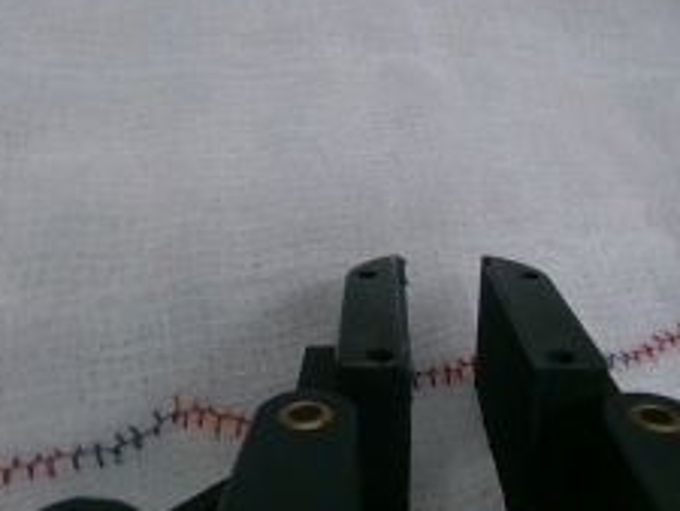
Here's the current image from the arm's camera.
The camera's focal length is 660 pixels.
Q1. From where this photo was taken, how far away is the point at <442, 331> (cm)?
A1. 11.4cm

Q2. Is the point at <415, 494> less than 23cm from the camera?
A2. Yep

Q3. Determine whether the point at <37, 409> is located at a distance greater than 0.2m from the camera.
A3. Nope

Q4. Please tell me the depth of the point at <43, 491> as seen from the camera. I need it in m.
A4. 0.088m

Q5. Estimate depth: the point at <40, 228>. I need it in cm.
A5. 10.5cm

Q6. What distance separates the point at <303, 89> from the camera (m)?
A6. 0.154m

